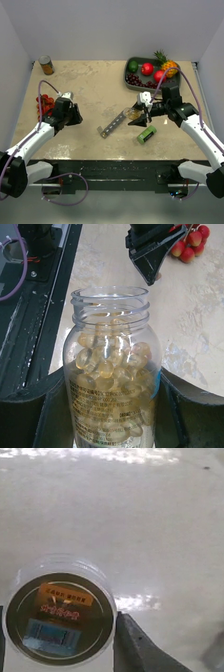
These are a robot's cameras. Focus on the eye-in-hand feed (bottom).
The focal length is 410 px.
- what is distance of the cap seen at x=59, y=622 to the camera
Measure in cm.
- 13.8 centimetres
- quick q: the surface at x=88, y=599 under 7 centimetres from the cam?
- No
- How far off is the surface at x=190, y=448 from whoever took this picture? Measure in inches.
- 9.5 inches
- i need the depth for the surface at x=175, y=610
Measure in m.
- 0.255 metres
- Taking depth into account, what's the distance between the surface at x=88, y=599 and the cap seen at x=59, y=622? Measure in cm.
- 1.3 centimetres
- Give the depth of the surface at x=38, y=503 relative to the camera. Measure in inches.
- 8.4 inches
